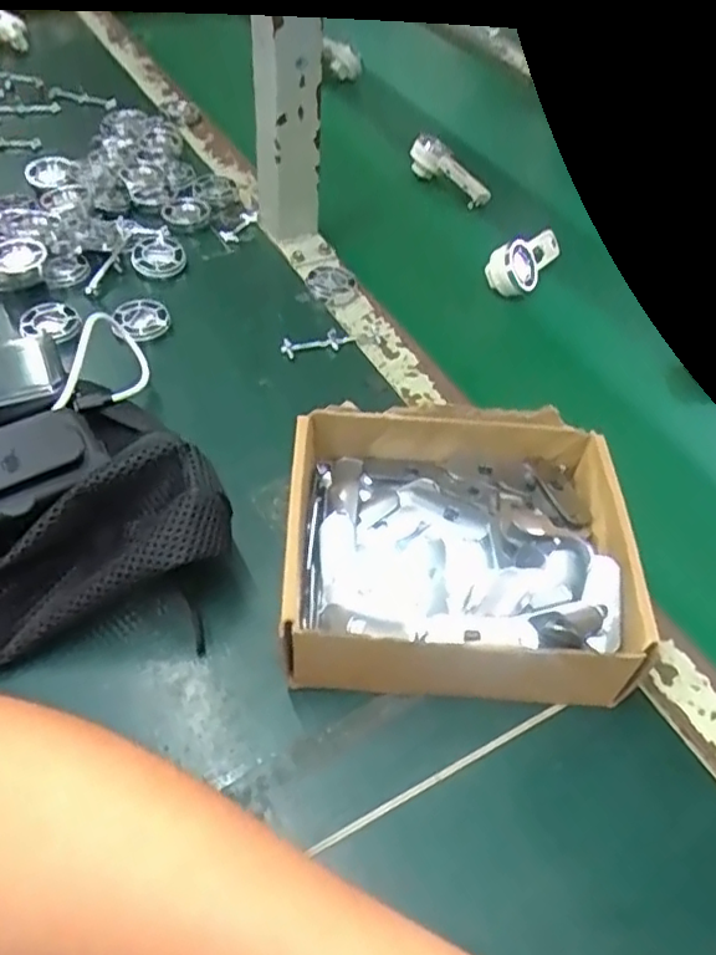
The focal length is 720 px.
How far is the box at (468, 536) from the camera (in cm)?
37.2
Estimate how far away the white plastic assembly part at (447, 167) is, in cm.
69.6
